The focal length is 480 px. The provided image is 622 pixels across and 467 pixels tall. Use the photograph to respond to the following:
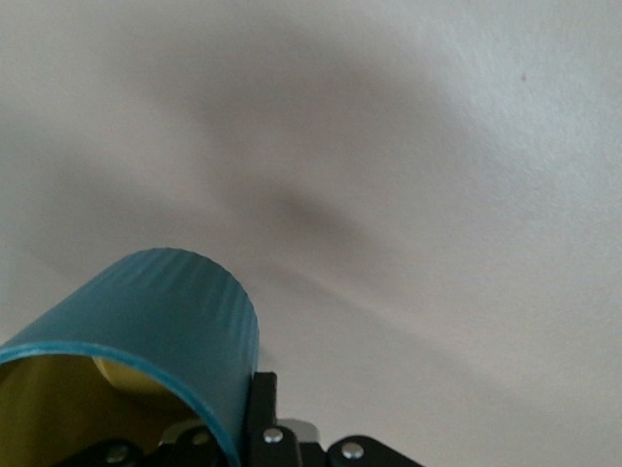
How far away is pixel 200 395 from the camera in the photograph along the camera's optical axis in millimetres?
114

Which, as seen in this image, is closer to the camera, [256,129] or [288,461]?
[288,461]

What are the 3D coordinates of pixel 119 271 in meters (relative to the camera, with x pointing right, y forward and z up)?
(-0.064, 0.157, -0.013)

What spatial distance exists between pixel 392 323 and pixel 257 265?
7.3 cm

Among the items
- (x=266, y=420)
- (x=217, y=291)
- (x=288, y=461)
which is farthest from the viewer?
(x=217, y=291)

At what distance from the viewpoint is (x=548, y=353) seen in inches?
9.20

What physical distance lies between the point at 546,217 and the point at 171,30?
18.7 centimetres

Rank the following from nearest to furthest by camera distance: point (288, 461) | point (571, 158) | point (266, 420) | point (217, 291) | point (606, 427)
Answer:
point (288, 461) < point (266, 420) < point (217, 291) < point (571, 158) < point (606, 427)

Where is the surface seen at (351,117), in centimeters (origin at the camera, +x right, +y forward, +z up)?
(1.8, 21.4, 5.2)

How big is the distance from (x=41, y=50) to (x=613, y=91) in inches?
10.09

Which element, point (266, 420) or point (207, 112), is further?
point (207, 112)

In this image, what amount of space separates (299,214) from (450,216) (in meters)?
0.069

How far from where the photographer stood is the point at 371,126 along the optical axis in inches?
8.41

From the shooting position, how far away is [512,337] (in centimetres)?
23.4

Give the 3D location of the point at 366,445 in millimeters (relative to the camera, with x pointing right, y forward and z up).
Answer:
(13, 112, -49)

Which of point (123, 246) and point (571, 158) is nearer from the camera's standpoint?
point (571, 158)

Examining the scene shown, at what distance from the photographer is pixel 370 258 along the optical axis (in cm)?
23.2

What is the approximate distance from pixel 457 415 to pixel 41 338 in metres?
0.209

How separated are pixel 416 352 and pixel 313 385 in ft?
0.189

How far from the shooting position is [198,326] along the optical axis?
13.6 centimetres

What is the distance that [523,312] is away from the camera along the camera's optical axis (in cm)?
22.9

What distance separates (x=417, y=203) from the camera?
0.221 m

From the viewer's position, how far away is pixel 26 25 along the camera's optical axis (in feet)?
0.728
